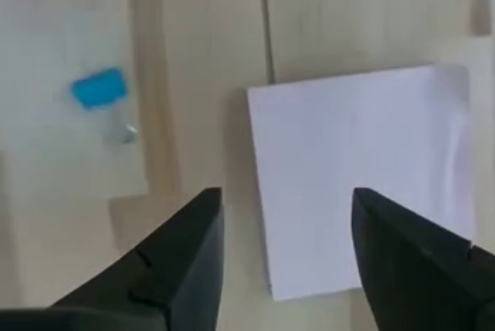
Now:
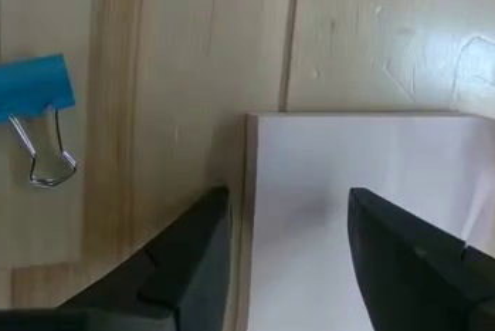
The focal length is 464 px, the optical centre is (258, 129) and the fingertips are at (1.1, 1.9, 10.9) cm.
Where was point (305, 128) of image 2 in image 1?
[288, 95]
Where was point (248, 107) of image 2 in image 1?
[245, 80]
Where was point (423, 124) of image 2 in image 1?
[386, 78]
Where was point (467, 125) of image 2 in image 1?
[428, 74]
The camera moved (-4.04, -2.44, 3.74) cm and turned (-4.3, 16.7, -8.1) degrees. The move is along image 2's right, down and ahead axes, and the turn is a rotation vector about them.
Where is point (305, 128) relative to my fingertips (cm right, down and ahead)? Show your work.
Same point in image 1: (288, 95)
Lens distortion: small
With the camera's turn undone = (288, 95) rotated by (4.3, -16.7, 8.1) degrees = (158, 53)
Shift in x = 158 - 305 = -147 px
Pixels from centre = 158 - 258 = -100 px
Depth = (focal length * move right - pixels from centre * move ahead) / shift = (464 * (-4.04) - (-100) * 3.74) / (-147) = (-1874.56 - (-374)) / (-147) = -1500.56 / (-147) = 10.2 cm
Right of the camera = (x - centre x) * depth / focal length = (305 - 258) * 10.2 / 464 = 1.0 cm
Down from the camera = (y - centre y) * depth / focal length = (128 - 129) * 10.2 / 464 = 0.0 cm
Offset = (right, down, depth) - fingertips = (1.0, 0.0, 10.2) - (1.1, 1.9, 10.9) = (-0.1, -1.9, -0.7) cm
Is that point where the fingertips would close? no
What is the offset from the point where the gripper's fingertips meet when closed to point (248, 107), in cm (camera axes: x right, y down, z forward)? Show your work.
Same point in image 1: (245, 80)
Lens distortion: small
With the camera's turn undone = (245, 80) rotated by (4.3, -16.7, 8.1) degrees = (114, 29)
Shift in x = 114 - 248 = -134 px
Pixels from centre = 114 - 258 = -144 px
Depth = (focal length * move right - pixels from centre * move ahead) / shift = (464 * (-4.04) - (-144) * 3.74) / (-134) = (-1874.56 - (-538.56)) / (-134) = -1336 / (-134) = 10.0 cm
Right of the camera = (x - centre x) * depth / focal length = (248 - 258) * 10.0 / 464 = -0.2 cm
Down from the camera = (y - centre y) * depth / focal length = (107 - 129) * 10.0 / 464 = -0.5 cm
Offset = (right, down, depth) - fingertips = (-0.2, -0.5, 10.0) - (1.1, 1.9, 10.9) = (-1.3, -2.4, -0.9) cm
Is that point where the fingertips would close? no
